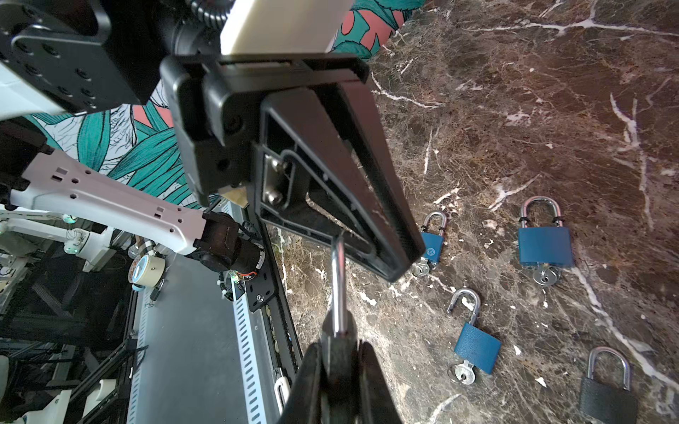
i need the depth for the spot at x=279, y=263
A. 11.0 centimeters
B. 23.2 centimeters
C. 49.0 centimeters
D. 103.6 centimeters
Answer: C.
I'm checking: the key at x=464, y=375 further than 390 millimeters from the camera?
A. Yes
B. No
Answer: B.
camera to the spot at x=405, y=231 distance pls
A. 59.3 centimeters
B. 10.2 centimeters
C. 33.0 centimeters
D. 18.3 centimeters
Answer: B.
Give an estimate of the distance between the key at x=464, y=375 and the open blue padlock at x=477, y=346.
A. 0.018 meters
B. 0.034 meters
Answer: B.
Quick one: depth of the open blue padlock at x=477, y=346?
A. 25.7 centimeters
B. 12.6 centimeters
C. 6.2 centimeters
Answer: A.
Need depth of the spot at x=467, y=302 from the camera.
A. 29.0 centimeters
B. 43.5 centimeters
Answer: A.
